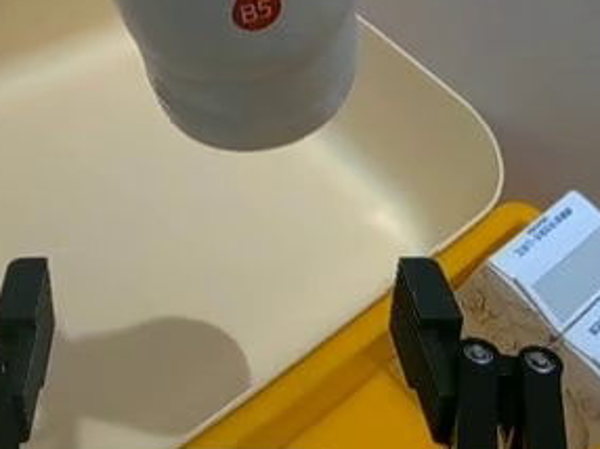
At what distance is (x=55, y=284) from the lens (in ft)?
1.244

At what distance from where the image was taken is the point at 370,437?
0.373 metres

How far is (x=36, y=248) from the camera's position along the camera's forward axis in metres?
0.387

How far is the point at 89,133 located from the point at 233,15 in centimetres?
31.1

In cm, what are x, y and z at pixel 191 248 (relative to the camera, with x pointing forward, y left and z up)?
(41.0, 5.4, -1.2)

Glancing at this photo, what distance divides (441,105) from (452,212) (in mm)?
52

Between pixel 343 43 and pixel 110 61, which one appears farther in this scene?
pixel 110 61

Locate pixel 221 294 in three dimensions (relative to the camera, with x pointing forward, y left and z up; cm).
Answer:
(39.9, 3.8, -3.3)

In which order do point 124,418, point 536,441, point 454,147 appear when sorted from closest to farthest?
point 536,441, point 124,418, point 454,147

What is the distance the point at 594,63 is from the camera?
13.85 inches

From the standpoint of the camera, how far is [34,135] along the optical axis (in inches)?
16.78

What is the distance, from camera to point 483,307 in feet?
1.072

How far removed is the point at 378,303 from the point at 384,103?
0.465 feet

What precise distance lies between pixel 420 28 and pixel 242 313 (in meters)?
0.162

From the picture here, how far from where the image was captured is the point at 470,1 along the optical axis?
377 millimetres

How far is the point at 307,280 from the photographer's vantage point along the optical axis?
0.416 meters

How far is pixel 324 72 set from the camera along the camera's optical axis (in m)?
0.167

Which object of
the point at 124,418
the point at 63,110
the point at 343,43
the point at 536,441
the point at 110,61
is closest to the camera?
the point at 536,441

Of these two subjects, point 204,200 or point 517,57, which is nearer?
point 517,57

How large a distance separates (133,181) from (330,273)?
11.1cm

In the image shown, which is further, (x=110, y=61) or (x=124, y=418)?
(x=110, y=61)

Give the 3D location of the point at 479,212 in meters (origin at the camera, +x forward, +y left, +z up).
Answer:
(0.385, -0.079, 0.006)

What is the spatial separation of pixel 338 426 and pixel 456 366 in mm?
223
